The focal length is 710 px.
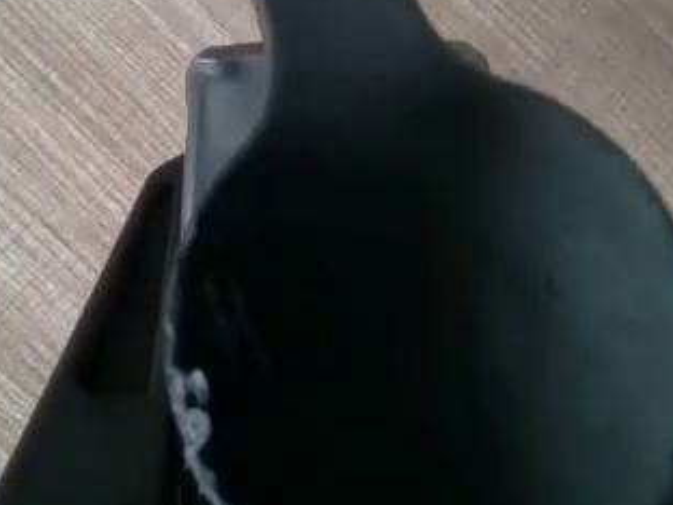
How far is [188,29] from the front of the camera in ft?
0.592

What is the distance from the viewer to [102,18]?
0.176 m

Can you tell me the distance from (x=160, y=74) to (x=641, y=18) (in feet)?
0.444

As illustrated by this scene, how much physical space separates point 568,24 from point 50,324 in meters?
0.162

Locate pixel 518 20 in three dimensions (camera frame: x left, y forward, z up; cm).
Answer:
(-5.0, 19.9, 6.4)

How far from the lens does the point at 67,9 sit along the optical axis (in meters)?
0.175

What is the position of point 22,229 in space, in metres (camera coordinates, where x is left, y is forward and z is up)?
(0.080, 0.171, 0.006)

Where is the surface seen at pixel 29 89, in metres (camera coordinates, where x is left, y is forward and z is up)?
(0.079, 0.172, 0.042)

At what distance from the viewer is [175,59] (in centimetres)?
18.0

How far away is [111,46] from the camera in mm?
177

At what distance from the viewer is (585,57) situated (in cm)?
20.3

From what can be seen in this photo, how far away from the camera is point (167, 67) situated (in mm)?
179

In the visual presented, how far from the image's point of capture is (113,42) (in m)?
0.177

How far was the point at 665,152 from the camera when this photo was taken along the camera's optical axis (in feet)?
0.678

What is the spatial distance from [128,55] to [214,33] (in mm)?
23

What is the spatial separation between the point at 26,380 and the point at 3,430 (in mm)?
14
